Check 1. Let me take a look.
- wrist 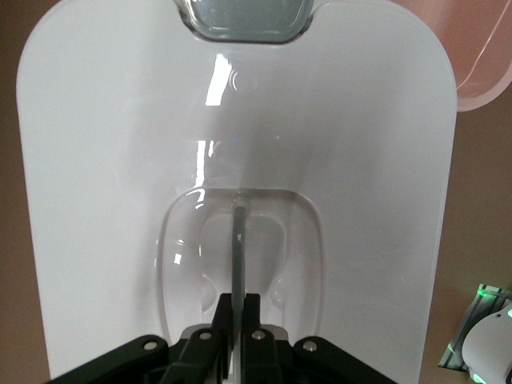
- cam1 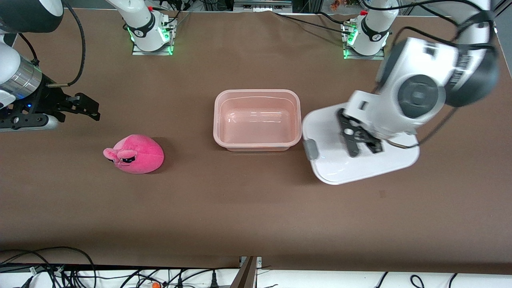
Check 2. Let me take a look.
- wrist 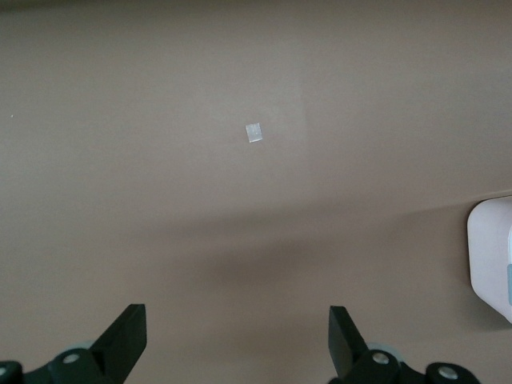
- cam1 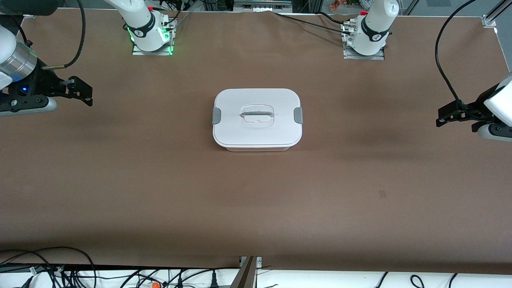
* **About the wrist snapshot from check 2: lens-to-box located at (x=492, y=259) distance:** 51 cm
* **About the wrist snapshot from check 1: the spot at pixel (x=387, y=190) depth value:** 19 cm
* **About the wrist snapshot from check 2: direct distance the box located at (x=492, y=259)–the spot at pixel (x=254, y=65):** 51 cm
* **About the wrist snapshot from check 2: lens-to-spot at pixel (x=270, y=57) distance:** 52 cm
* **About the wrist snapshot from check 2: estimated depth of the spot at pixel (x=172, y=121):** 54 cm
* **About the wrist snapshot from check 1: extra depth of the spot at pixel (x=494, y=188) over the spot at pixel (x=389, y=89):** 34 cm
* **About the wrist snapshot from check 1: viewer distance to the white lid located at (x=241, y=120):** 17 cm
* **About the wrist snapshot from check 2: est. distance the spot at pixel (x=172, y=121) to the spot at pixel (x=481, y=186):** 57 cm
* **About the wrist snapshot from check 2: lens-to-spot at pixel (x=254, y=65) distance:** 53 cm
